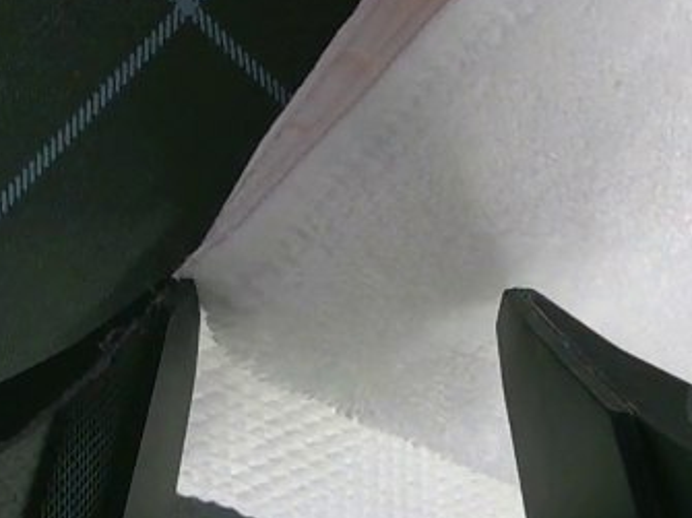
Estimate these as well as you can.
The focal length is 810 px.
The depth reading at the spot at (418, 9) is 15.6 cm.
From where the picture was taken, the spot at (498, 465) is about 20.3 cm away.
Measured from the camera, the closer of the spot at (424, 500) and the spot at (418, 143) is the spot at (418, 143).
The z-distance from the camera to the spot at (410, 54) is 15.6 cm.
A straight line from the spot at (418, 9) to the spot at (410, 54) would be 0.9 cm long.
